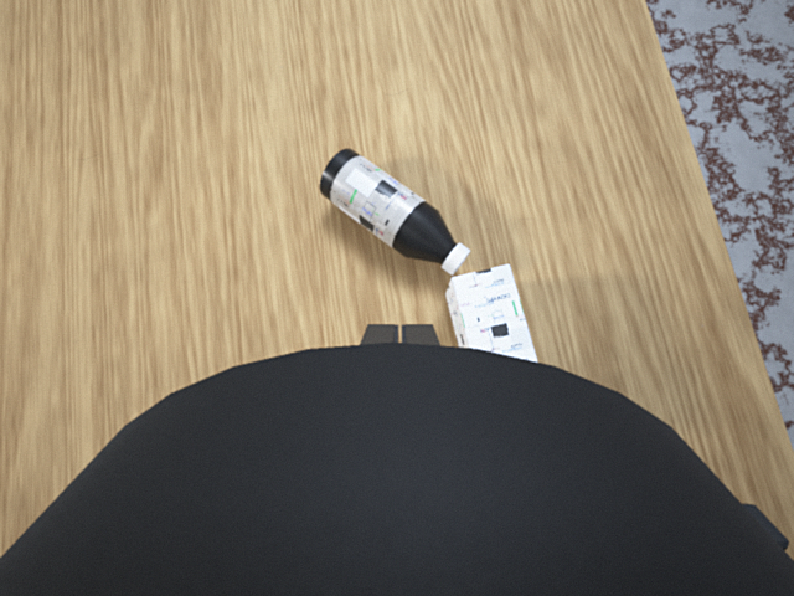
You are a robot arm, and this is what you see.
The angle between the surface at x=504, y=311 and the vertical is 90 deg.
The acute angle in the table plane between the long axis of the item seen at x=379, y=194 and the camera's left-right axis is 38 deg.
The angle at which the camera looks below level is 80 deg.
